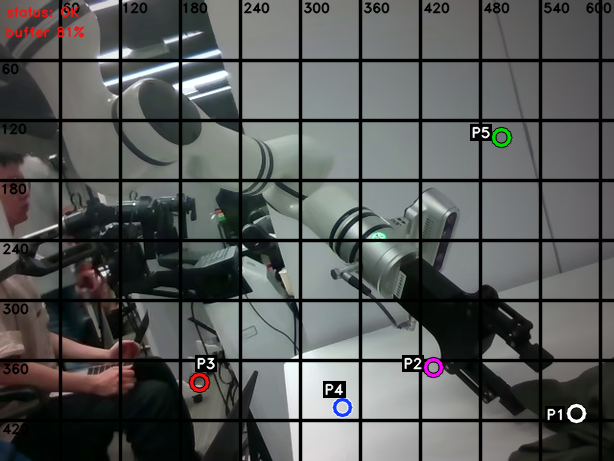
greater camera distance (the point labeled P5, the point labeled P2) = the point labeled P5
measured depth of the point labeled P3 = 367.5 centimetres
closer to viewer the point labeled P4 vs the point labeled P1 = the point labeled P1
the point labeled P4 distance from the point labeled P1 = 25.5 centimetres
